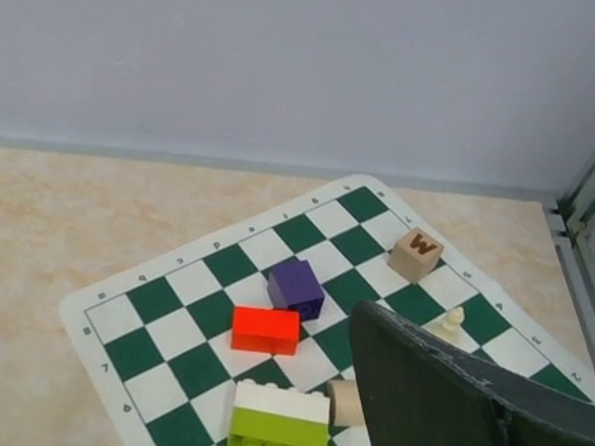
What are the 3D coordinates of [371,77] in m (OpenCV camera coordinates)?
(0.064, -0.131, 0.555)

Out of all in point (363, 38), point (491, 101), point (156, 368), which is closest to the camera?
point (156, 368)

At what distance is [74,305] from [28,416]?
0.325ft

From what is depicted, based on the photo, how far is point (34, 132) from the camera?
23.60 inches

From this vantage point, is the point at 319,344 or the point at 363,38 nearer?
the point at 319,344

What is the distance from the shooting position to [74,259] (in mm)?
498

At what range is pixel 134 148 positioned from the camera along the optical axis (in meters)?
0.61

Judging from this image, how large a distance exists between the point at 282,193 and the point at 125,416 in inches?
10.47

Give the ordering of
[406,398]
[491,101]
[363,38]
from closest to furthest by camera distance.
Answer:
1. [406,398]
2. [363,38]
3. [491,101]

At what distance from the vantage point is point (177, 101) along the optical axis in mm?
574

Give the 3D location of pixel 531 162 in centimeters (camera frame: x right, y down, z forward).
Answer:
(22.3, -5.9, 62.5)

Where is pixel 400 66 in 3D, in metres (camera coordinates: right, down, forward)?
(0.087, -0.138, 0.547)

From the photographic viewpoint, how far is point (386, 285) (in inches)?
20.81

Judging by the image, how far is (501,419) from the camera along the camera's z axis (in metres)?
0.09

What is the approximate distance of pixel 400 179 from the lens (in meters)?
0.63

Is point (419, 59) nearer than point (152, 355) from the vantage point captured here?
No

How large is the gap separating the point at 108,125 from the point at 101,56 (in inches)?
3.11

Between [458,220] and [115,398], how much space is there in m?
0.36

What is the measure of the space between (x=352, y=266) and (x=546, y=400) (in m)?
0.44

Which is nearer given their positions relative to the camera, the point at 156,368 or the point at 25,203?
the point at 156,368

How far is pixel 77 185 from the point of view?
0.56m

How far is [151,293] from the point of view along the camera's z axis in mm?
486

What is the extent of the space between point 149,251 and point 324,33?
24.3cm
